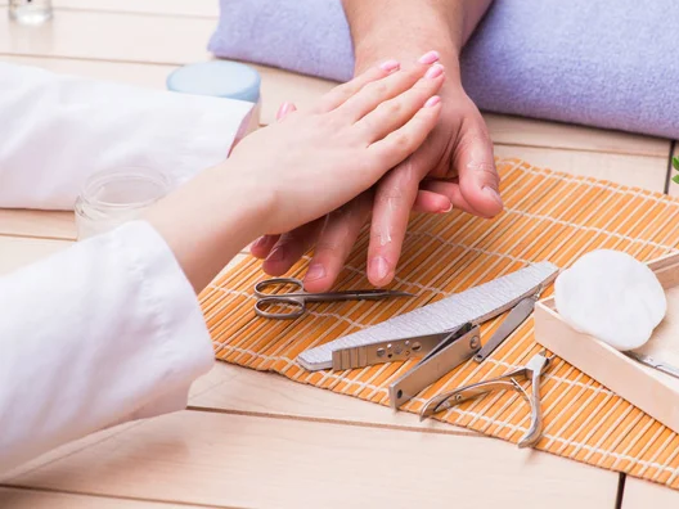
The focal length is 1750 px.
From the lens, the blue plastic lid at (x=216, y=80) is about 122 cm away.
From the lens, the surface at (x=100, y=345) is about 90 cm away.
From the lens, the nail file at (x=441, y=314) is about 103 cm away.
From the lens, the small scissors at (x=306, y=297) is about 105 cm away.
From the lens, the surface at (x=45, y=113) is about 114 cm away.
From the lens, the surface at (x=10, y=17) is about 143 cm away.
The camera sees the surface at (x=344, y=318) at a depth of 104 cm.
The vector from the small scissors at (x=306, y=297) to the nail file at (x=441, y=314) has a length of 8 cm.
